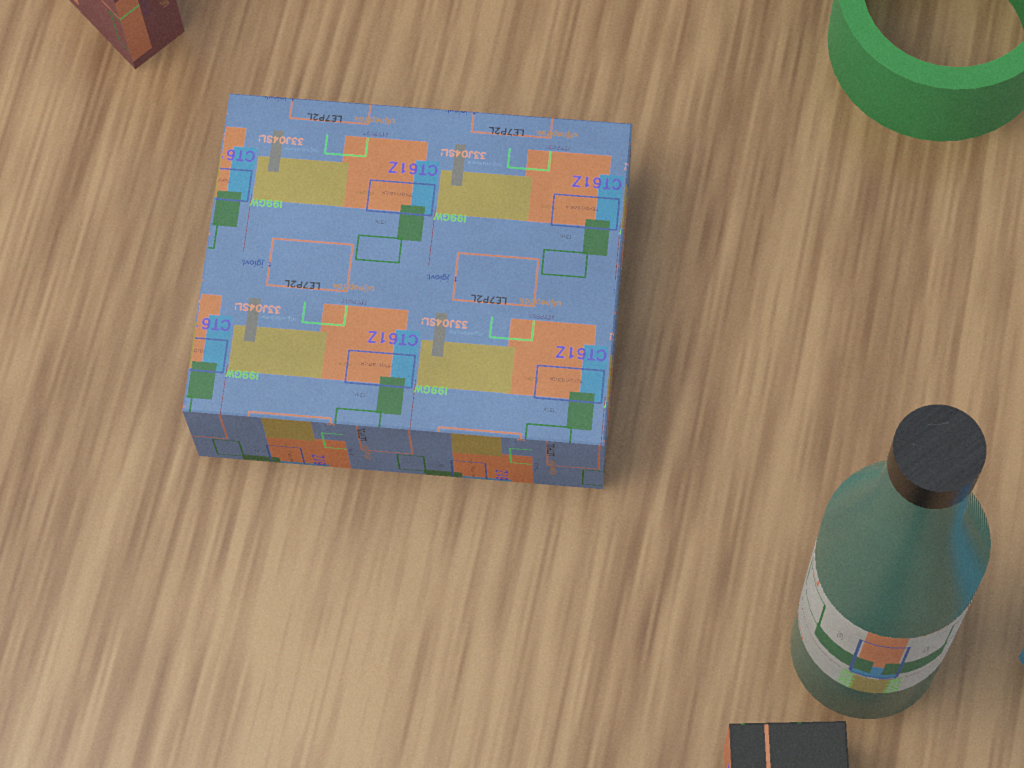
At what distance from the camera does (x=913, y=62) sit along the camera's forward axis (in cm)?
111.8

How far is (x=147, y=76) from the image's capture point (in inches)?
46.33

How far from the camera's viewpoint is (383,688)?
1074mm

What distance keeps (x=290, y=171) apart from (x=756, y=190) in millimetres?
202

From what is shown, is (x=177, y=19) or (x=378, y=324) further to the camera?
(x=177, y=19)

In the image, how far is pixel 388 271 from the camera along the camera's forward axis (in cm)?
108.2

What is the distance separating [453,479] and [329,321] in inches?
3.41

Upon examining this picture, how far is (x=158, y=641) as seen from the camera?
108.3 cm

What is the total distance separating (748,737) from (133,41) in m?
0.402

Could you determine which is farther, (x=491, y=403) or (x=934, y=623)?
(x=491, y=403)

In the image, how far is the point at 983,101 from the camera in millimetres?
1127

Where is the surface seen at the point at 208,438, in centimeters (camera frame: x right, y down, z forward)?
(-12.3, 2.2, 108.9)

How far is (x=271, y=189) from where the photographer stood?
1.096m

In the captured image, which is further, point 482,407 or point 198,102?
point 198,102

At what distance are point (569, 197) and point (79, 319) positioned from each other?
21.6cm

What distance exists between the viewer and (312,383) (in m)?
1.065

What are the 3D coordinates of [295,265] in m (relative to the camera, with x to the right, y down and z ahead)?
(-0.087, -0.048, 1.083)
